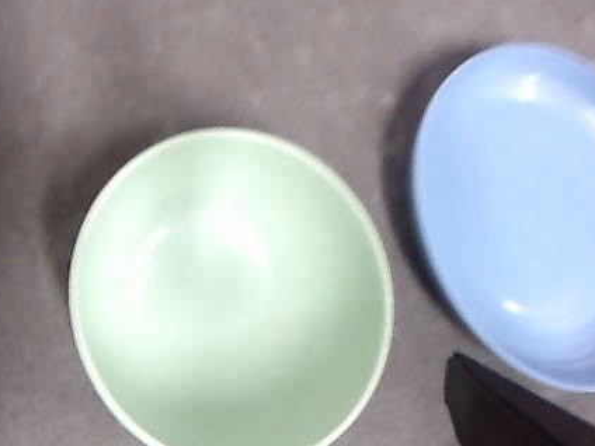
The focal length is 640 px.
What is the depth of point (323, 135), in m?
0.348
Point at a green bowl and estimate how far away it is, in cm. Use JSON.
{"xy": [233, 302], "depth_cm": 30.3}
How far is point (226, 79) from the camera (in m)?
0.337
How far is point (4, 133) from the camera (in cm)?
29.3
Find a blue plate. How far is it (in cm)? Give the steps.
Position in the image: (532, 159)
Edge pixels: (532, 44), (532, 376)
Size in pixels = 376 - 44 = 332 px
True size: about 19.4 cm
Distance = focal length * true size / size in pixels = 640 * 19.4 / 332 = 37.4 cm
